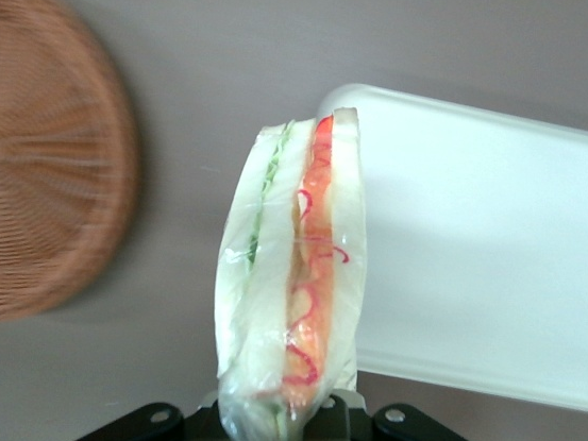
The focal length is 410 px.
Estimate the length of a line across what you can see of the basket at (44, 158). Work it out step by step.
True size ≈ 23.8 cm
Edges: (61, 1), (61, 302)
Size in the image = 302 - 1 = 301 px
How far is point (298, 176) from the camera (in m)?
0.14
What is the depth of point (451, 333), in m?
0.41
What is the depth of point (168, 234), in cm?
39.2
